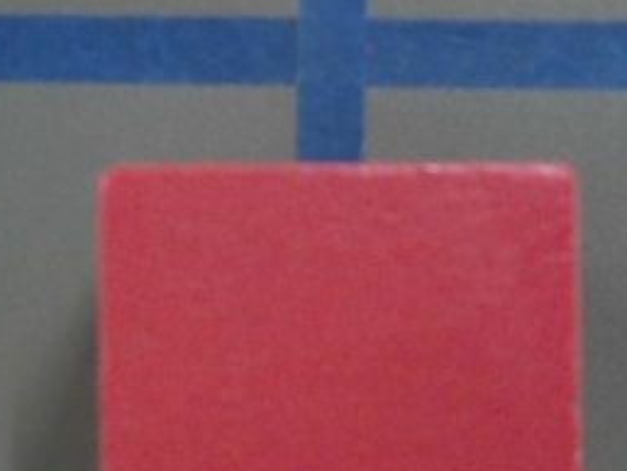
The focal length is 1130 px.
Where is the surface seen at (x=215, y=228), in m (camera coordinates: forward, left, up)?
(0.122, 0.011, 0.001)

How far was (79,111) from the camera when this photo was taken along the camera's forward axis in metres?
0.170

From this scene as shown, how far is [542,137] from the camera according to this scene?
17.4 centimetres

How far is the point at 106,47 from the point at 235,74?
0.020 meters

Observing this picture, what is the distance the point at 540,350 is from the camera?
0.403ft

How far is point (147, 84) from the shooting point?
171 mm

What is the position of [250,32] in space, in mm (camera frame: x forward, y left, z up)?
(173, 10, 30)

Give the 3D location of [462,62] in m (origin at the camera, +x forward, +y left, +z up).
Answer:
(0.174, -0.022, 0.026)

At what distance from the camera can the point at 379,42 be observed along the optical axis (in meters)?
0.173

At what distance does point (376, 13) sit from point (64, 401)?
0.246 ft

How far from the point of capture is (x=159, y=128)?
0.171 m

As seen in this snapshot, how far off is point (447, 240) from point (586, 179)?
57mm

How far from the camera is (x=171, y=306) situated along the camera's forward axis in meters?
0.120

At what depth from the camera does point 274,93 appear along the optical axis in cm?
17.2

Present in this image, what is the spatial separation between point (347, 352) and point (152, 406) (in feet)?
0.072

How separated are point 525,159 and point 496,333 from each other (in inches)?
2.22

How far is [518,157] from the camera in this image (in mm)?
173
